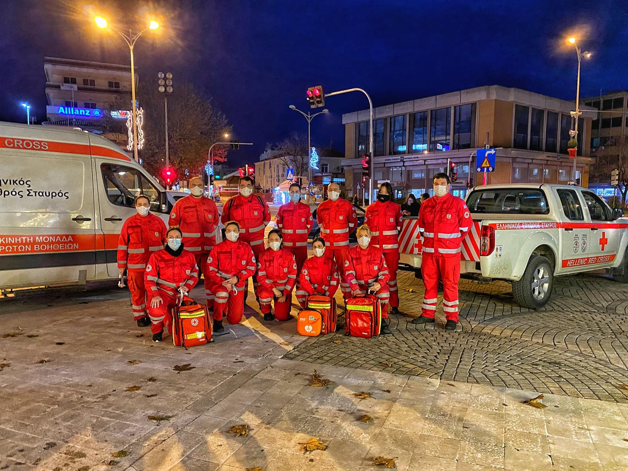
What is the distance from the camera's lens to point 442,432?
3320 millimetres

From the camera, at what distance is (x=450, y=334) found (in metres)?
5.79

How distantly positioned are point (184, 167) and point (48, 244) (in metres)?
28.9

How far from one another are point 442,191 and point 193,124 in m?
28.8

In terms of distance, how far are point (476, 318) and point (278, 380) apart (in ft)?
11.4

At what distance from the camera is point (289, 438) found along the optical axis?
325 cm

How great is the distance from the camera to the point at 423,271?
607cm

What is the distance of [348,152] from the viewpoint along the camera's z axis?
5663 centimetres

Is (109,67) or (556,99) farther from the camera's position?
(109,67)

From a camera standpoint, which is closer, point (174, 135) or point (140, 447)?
point (140, 447)

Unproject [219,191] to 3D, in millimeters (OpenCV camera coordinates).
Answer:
(-10755, -5040, 50812)

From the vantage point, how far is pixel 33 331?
5.93 meters

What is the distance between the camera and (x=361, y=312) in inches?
221

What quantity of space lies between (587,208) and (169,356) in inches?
292

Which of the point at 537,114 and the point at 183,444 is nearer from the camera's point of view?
the point at 183,444

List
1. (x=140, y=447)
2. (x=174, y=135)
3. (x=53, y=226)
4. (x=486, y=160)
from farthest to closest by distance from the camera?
(x=174, y=135) → (x=486, y=160) → (x=53, y=226) → (x=140, y=447)

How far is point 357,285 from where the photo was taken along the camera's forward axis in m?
5.89

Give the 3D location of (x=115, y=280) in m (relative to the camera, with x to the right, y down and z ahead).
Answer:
(-3.95, 0.91, 8.87)

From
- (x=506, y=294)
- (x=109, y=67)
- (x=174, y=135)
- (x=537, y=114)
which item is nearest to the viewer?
(x=506, y=294)

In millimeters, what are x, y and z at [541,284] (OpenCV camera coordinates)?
(3533, 762, 6926)

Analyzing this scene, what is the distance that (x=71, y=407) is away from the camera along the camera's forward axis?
3.78m

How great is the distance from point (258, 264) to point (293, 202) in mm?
1243

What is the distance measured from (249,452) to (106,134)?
4278cm
